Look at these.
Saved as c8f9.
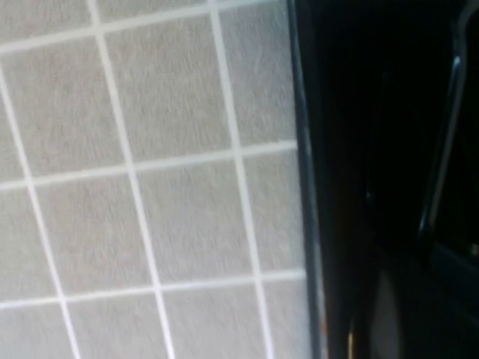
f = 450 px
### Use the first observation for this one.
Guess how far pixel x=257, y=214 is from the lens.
Estimated at 163 millimeters.

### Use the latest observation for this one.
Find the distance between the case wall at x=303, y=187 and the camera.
It's 159 millimeters away.

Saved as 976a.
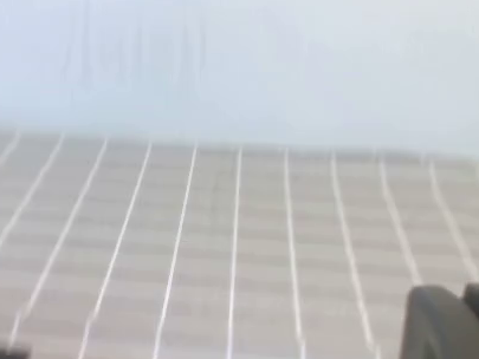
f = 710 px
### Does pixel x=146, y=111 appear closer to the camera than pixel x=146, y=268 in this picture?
No

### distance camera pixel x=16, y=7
713 millimeters from the camera.

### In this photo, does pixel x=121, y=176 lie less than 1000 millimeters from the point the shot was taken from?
Yes

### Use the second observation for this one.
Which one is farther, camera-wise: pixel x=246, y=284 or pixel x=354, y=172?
Probably pixel x=354, y=172.

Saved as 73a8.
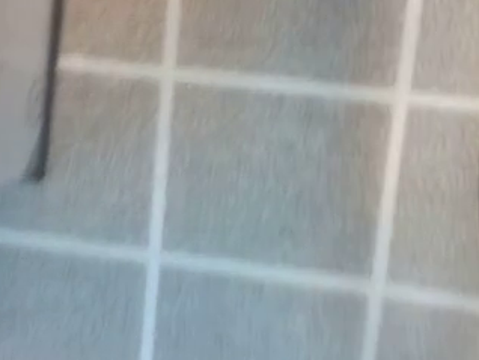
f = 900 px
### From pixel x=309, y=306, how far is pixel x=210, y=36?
Around 60 millimeters, point to point.

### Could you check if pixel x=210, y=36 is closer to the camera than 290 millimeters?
Yes

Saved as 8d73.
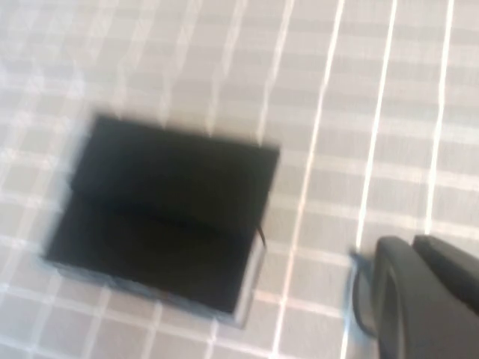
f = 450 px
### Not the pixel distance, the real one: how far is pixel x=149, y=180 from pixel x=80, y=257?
Somewhere around 81 millimeters.

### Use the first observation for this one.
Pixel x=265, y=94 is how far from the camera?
It's about 152 millimeters away.

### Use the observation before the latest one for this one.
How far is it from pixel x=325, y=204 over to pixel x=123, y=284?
Just about 48 millimeters.

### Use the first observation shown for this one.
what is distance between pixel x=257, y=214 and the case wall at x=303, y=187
I get 19 millimeters.

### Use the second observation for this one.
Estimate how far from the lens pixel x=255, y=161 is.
Close to 748 millimeters.

